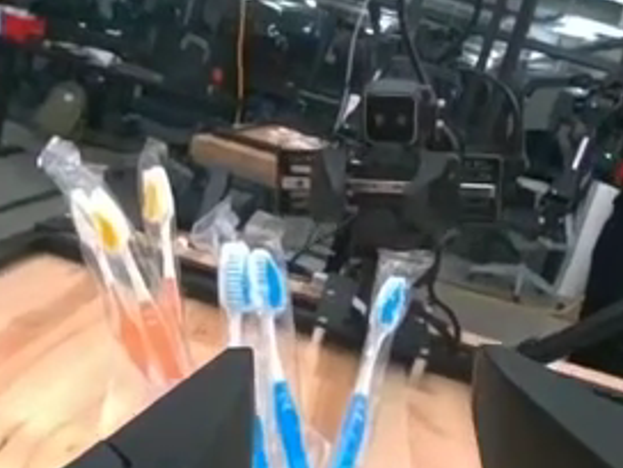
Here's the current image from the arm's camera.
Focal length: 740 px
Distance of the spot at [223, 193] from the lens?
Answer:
208 cm
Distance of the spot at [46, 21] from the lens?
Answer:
456 cm
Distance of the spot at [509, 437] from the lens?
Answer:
9 cm
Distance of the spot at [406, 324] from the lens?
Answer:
78 cm
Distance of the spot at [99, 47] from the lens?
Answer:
461 cm
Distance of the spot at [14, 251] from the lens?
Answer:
73 cm
